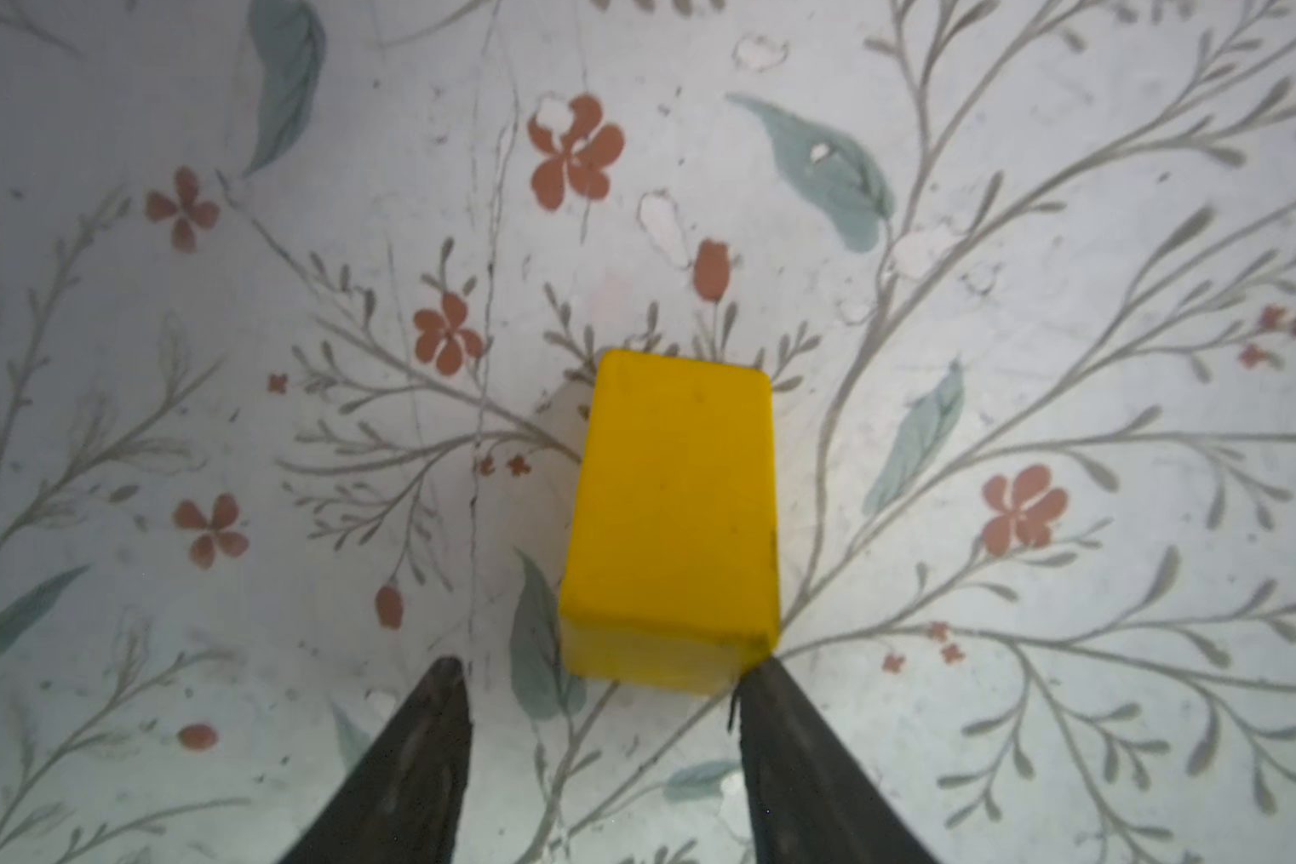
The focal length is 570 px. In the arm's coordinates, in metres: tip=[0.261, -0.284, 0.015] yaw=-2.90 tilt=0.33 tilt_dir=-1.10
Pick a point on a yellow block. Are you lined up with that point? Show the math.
Yellow block: at (668, 604)
Going straight down, the gripper lands at: (607, 693)
Offset right in the image ≈ 0.009 m
Offset up in the image ≈ 0.023 m
Image right, in the arm's axes = (cos(yaw), sin(yaw)) = (cos(-2.90), sin(-2.90)) = (-0.971, -0.239)
Image up, in the arm's axes = (-sin(yaw), cos(yaw)) = (0.239, -0.971)
Move = offset right × image right + offset up × image up = 0.009 × (-0.971, -0.239) + 0.023 × (0.239, -0.971) = (-0.003, -0.024) m
Target = tip + move = (0.261, -0.284) + (-0.003, -0.024) = (0.258, -0.308) m
Length of the move = √((-0.003)² + (-0.024)²) = 0.024 m
Lined up (within 0.02 m)? 0.024 ≥ 0.02, so no
